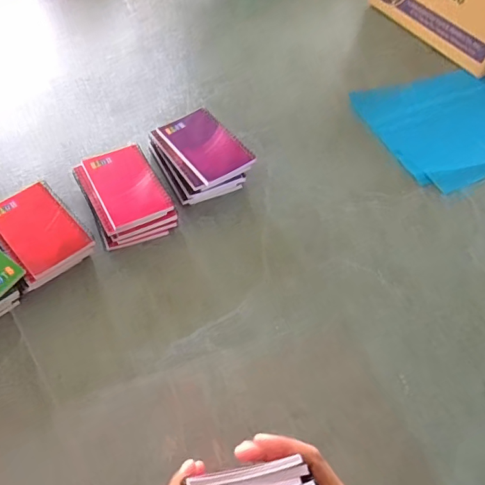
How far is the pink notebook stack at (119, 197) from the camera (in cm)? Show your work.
Endpoints: (107, 151), (146, 241)
Actual size ≈ 12.9 cm
Size in pixels = √((146 − 107)² + (241 − 151)²) = 98 px
Focal length ≈ 460 px
Depth = focal length × actual size ÷ size in pixels = 460 × 12.9 ÷ 98 = 60.6 cm
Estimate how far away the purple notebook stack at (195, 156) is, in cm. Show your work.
Endpoints: (180, 118), (226, 194)
Actual size ≈ 12.4 cm
Size in pixels = √((226 − 180)² + (194 − 118)²) = 89 px
Depth = focal length × actual size ÷ size in pixels = 460 × 12.4 ÷ 89 = 64.1 cm
